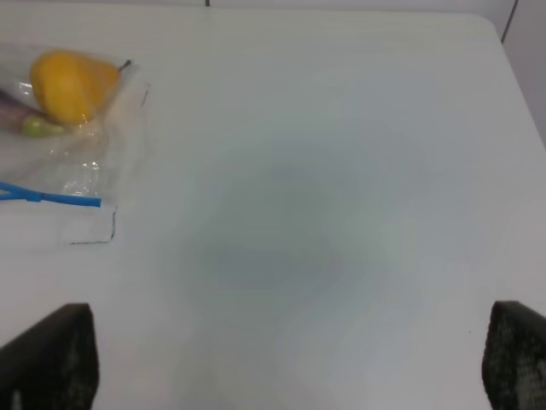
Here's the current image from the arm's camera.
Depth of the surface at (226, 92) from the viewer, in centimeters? It's roughly 60.1 cm from the lens.
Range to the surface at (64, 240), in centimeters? 46.3 cm from the camera.
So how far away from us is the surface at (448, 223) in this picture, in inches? It's 18.8 in away.
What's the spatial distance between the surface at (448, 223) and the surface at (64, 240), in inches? I'd say 13.6 in.
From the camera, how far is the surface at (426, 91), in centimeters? 60.4 cm or so.
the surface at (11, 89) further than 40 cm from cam yes
